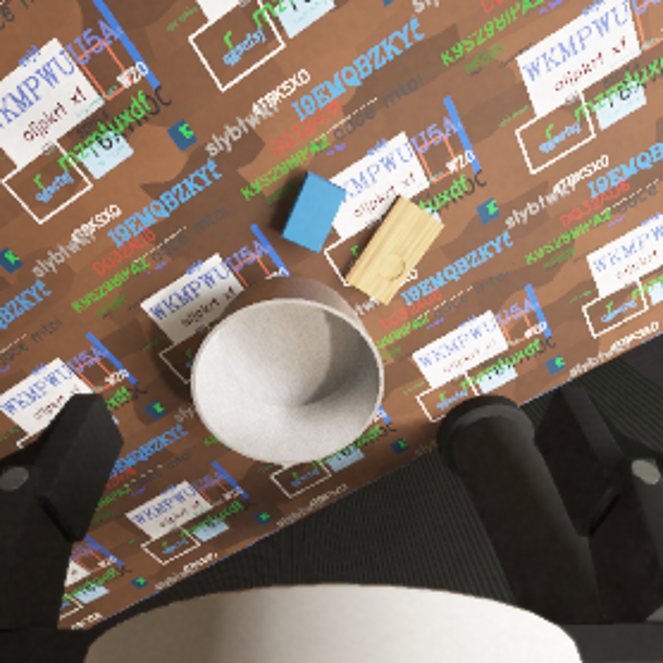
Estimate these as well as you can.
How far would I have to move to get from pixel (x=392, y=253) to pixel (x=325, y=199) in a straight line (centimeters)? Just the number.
7.0
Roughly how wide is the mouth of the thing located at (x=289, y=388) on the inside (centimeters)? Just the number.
13.2
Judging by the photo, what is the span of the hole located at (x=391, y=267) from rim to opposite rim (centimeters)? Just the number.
2.1
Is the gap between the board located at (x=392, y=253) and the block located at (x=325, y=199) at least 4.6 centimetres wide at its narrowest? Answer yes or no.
No.
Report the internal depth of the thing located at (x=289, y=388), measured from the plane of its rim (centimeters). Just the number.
6.5
